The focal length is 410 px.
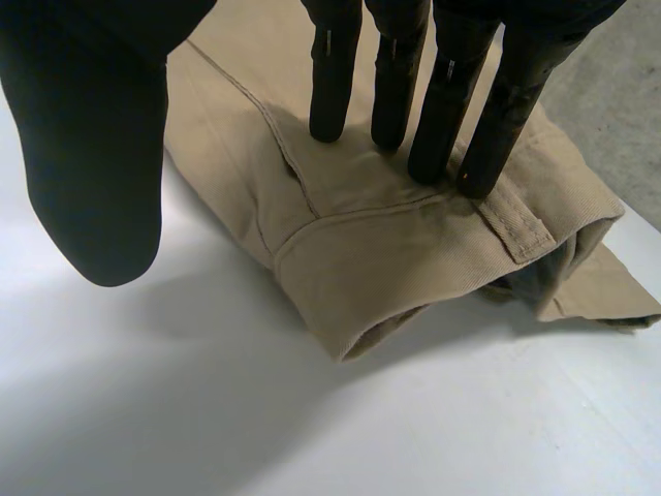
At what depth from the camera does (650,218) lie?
2.019 ft

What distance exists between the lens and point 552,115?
2.243ft

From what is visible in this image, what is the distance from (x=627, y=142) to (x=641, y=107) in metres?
0.05

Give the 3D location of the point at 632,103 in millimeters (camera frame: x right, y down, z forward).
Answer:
(461, -213, 608)

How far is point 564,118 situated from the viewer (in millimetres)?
672

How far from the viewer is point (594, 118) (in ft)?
2.11

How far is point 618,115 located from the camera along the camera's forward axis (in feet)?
2.04

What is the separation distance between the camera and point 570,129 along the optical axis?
2.195 ft

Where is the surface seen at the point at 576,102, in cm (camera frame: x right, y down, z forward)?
(40.7, -23.1, 65.7)

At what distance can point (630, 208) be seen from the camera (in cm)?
62.4

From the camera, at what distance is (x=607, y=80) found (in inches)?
24.56
